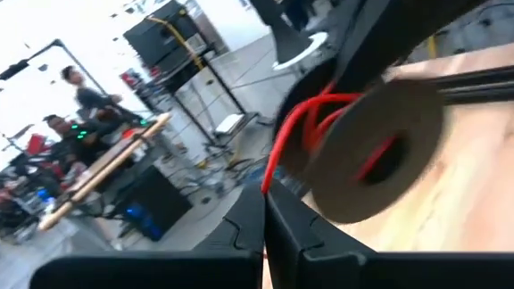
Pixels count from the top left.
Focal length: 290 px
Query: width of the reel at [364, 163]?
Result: 56 mm
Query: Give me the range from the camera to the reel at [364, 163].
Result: 104 mm
